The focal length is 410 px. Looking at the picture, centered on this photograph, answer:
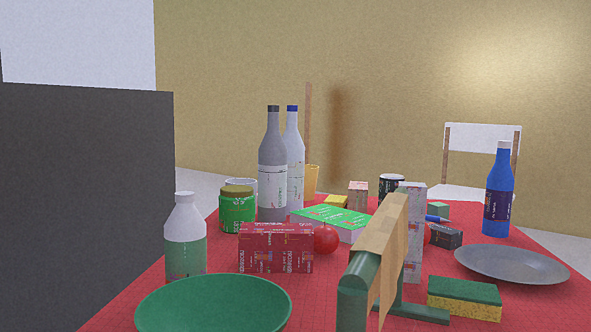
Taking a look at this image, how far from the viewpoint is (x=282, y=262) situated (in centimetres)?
74.3

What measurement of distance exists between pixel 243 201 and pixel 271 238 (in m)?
0.225

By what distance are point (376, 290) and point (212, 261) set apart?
0.372 metres

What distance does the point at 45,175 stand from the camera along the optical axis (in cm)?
80.2

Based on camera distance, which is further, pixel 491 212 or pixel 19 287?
pixel 491 212

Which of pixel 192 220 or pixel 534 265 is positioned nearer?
pixel 192 220

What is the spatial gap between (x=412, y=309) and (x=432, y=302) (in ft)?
0.122

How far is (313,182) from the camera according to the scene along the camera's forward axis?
4.202ft

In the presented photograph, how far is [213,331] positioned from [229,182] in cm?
62.2

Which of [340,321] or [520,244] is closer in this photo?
[340,321]

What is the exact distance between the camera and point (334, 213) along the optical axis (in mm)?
1030

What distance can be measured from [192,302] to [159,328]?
2.55 inches

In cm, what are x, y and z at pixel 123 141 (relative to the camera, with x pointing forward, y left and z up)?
(108.8, 46.0, 6.6)

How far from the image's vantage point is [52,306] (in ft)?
2.745

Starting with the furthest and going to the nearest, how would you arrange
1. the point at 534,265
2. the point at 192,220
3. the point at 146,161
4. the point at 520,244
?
1. the point at 146,161
2. the point at 520,244
3. the point at 534,265
4. the point at 192,220

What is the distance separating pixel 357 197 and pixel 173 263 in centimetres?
63.7

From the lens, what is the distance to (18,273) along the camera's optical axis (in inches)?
29.21

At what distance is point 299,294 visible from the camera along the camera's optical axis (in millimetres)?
668

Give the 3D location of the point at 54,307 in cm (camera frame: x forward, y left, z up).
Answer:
(84.3, 50.0, -29.5)

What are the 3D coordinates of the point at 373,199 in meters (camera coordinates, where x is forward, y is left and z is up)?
(1.330, -0.254, -0.109)

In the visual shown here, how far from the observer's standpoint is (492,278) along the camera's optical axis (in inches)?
29.27

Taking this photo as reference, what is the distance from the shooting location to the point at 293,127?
1.107 m

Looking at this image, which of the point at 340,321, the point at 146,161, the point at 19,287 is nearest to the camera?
the point at 340,321
